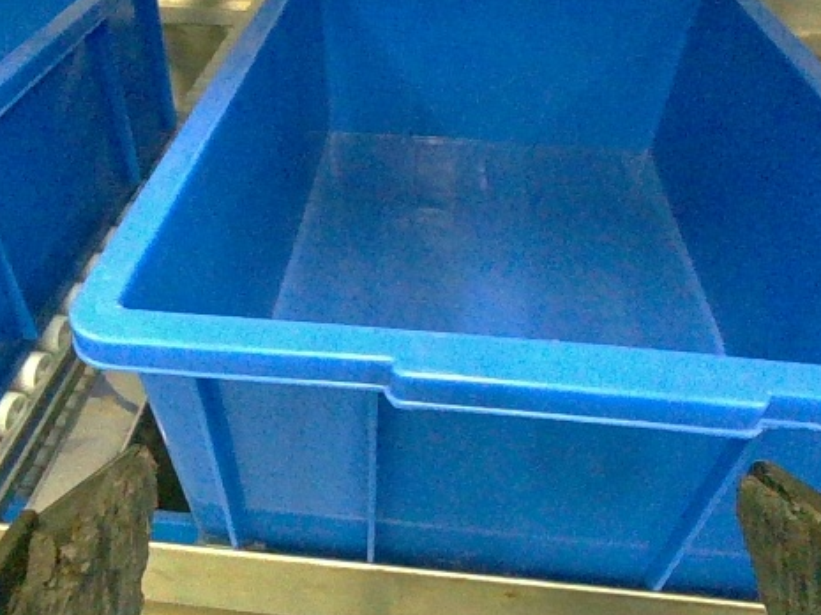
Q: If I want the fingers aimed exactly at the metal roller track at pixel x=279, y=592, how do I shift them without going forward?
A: To line the gripper up with the metal roller track at pixel x=279, y=592, it should move 56 mm to the left and 219 mm down.
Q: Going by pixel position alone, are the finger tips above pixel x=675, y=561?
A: Yes.
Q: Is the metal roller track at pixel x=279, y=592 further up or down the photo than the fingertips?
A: The metal roller track at pixel x=279, y=592 is further down in the photo.
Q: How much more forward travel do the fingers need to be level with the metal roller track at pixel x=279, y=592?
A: The approach-axis offset between the TCP and the metal roller track at pixel x=279, y=592 is 155 mm.
